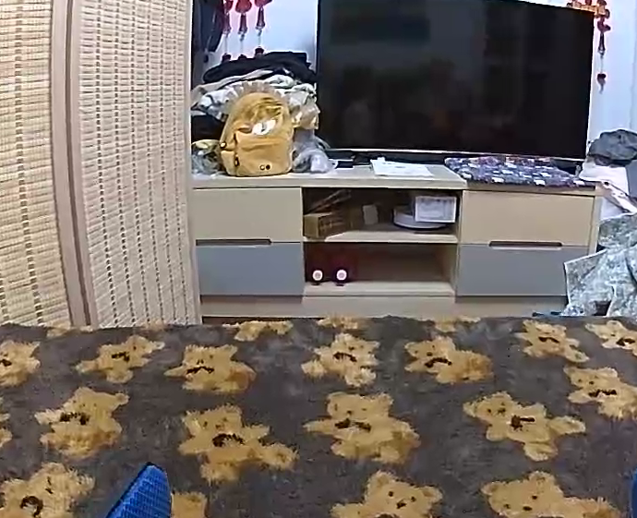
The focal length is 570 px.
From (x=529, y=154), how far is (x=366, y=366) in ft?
5.52

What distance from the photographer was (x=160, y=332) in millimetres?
800

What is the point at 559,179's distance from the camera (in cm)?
178.4

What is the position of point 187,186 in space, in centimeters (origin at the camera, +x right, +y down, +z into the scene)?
(-32.3, -17.8, 136.6)

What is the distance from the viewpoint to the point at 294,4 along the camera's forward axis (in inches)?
84.03

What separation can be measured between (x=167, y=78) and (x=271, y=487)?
3.284 feet

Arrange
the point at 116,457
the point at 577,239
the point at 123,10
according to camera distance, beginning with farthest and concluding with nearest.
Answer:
the point at 577,239 > the point at 123,10 > the point at 116,457

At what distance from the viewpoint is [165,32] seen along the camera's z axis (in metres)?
1.17

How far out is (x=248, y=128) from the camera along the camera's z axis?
1844mm

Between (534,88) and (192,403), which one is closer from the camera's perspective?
(192,403)

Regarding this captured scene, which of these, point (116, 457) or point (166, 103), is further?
point (166, 103)

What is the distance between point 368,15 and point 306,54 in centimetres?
31.0

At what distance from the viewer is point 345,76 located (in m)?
2.04

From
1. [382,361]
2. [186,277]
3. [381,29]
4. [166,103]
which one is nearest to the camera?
[382,361]

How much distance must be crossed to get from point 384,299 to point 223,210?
0.61 metres

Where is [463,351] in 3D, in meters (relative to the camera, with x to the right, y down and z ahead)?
(0.189, 0.120, 0.720)

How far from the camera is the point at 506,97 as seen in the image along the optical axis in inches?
80.53

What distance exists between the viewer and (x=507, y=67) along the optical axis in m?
2.02

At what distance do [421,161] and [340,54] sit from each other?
0.51m

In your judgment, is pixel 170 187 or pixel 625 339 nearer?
pixel 625 339

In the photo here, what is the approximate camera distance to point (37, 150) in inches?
33.12

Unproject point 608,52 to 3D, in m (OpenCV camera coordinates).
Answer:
(1.207, -0.919, 2.096)

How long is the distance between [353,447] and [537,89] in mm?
1909
